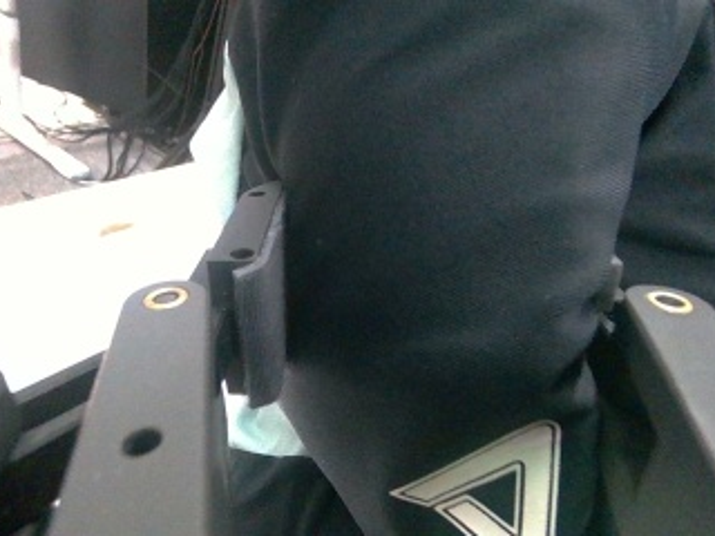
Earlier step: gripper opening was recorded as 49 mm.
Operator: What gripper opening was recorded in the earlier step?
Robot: 49 mm
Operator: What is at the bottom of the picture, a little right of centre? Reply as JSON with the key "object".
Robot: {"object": "silver triangular logo"}
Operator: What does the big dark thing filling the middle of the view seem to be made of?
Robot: Woven fabric
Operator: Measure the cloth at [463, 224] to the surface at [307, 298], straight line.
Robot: About 3.4 centimetres.
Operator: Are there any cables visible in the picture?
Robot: Yes, there are dark cables in the background at the upper left.
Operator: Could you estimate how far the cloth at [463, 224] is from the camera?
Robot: It's roughly 7.7 centimetres from the lens.
